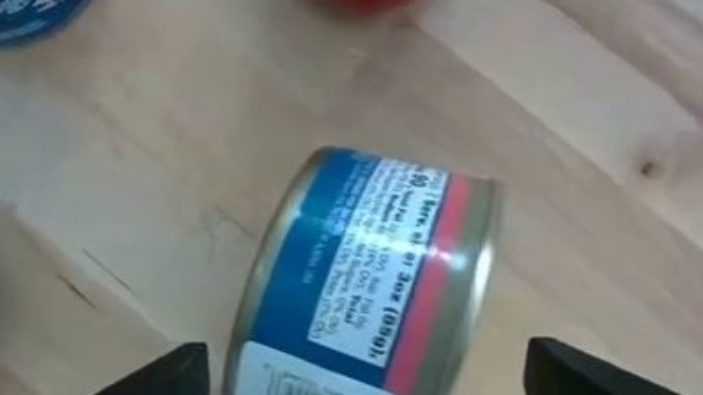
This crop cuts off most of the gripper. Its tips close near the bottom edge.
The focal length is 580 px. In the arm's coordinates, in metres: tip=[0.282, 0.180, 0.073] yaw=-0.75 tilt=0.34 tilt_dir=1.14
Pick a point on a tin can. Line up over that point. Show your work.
Tin can: at (356, 321)
Where the gripper would land: (382, 371)
Gap right in the picture ≈ -0.005 m
Gap up in the picture ≈ 0.009 m
Picture right, in the arm's axes = (cos(yaw), sin(yaw)) = (cos(-0.75), sin(-0.75)) = (0.732, -0.682)
Picture up, in the arm's axes = (-sin(yaw), cos(yaw)) = (0.682, 0.732)
Move = gap right × picture right + gap up × picture up = -0.005 × (0.732, -0.682) + 0.009 × (0.682, 0.732) = (0.002, 0.010) m
New position = tip + move = (0.282, 0.180) + (0.002, 0.010) = (0.284, 0.190) m
Length of the move = √(0.002² + 0.010²) = 0.010 m
Lined up before moving (within 0.02 m)? 0.010 < 0.02, so yes
